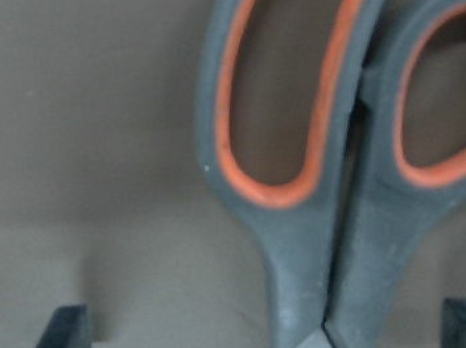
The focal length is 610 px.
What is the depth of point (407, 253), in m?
0.141
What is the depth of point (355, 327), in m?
0.144
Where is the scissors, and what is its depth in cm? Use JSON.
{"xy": [335, 262], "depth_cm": 14.3}
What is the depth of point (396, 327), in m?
0.150
